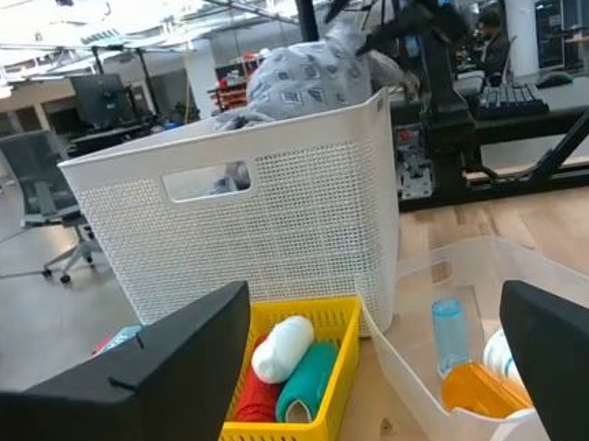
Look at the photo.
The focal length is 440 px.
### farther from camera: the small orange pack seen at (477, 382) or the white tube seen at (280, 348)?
white tube

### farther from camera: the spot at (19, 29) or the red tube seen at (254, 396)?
spot at (19, 29)

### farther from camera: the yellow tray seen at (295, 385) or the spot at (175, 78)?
spot at (175, 78)

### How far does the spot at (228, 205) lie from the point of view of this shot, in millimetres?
402

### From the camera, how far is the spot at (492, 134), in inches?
39.1

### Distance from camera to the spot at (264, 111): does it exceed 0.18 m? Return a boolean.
true

